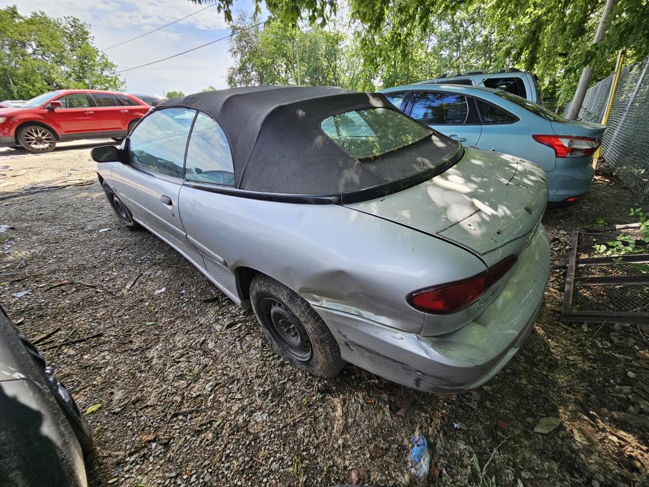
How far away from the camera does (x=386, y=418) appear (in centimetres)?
162

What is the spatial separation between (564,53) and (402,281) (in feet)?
34.9

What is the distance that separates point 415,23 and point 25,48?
3467cm

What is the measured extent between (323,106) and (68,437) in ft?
6.98

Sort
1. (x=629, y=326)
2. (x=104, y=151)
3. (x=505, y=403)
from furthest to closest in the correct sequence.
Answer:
(x=104, y=151), (x=629, y=326), (x=505, y=403)

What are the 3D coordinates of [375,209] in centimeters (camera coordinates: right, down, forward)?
(24, -17, 137)

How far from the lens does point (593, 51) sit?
14.3ft

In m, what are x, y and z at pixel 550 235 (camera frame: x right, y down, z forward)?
(2.65, -0.09, 3.34)

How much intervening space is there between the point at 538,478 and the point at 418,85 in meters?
4.80

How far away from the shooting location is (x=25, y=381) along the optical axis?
1064 millimetres

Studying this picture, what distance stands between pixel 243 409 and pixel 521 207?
1.93 metres

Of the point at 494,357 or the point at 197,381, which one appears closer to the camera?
the point at 494,357

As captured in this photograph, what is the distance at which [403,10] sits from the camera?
4.59 m

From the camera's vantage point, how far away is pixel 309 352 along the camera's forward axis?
1.79 m

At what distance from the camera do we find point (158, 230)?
9.33 ft

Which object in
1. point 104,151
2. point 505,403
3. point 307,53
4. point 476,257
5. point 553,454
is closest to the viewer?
point 476,257

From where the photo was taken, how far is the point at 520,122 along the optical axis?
3400mm

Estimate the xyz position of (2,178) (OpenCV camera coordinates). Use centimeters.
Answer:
(-730, -147, 644)

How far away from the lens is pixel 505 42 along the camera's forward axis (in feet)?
30.4

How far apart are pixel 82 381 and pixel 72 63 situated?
119ft

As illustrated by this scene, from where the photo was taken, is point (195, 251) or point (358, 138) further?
point (195, 251)

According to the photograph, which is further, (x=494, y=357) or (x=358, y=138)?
(x=358, y=138)

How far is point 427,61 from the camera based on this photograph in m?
21.2
